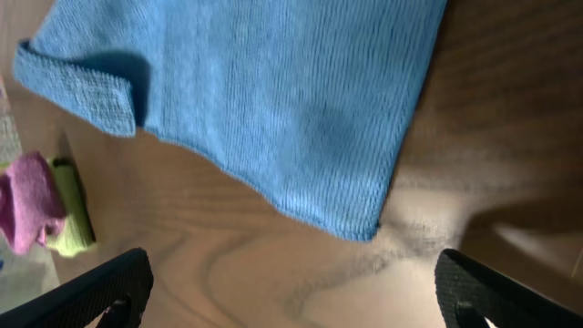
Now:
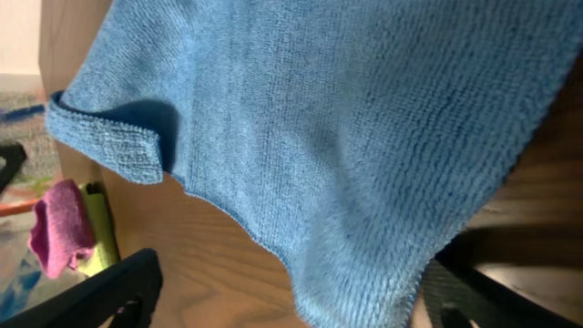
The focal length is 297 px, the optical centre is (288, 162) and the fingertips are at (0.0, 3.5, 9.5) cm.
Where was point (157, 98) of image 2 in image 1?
[128, 50]
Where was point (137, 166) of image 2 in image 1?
[109, 114]
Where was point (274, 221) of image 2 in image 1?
[239, 147]
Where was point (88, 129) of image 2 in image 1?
[59, 75]
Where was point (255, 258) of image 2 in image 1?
[224, 191]
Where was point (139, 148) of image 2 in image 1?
[111, 96]
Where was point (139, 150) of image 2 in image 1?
[111, 98]
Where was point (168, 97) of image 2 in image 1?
[139, 48]
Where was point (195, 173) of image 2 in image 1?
[167, 118]
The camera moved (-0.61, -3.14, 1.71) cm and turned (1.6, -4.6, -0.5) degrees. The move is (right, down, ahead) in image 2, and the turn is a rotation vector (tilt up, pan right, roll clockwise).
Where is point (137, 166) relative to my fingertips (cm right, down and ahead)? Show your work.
In image 1: (109, 114)
Lens distortion: small
Without the rotation = (109, 114) rotated by (-1.6, 4.6, 0.5) degrees = (141, 123)
Shift in y = 123 - 166 = -43 px
Pixels from centre = 123 - 162 = -39 px
Depth = (focal length × move down - pixels from centre × move ahead) / shift = (297 × (-3.14) - (-39) × 1.71) / (-43) = (-932.58 - (-66.69)) / (-43) = -865.89 / (-43) = 20.1 cm
Right of the camera ≈ -10.4 cm
Down from the camera ≈ 0.2 cm
Offset = (right, down, depth) - fingertips = (-10.4, 0.2, 20.1) - (0.0, 3.5, 9.5) = (-10.4, -3.3, 10.6) cm
If I closed now, would that point be between the fingertips? no
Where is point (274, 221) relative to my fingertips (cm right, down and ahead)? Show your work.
In image 1: (239, 147)
Lens distortion: small
Without the rotation = (239, 147) rotated by (-1.6, 4.6, 0.5) degrees = (263, 155)
Shift in y = 155 - 221 = -66 px
Pixels from centre = 155 - 162 = -7 px
Depth = (focal length × move down - pixels from centre × move ahead) / shift = (297 × (-3.14) - (-7) × 1.71) / (-66) = (-932.58 - (-11.97)) / (-66) = -920.61 / (-66) = 13.9 cm
Right of the camera = (x - centre x) × depth / focal length = (274 - 288) × 13.9 / 297 = -0.7 cm
Down from the camera = (y - centre y) × depth / focal length = (221 - 162) × 13.9 / 297 = 2.8 cm
Offset = (right, down, depth) - fingertips = (-0.7, 2.8, 13.9) - (0.0, 3.5, 9.5) = (-0.7, -0.7, 4.4) cm
If I closed now, would that point be between the fingertips? no
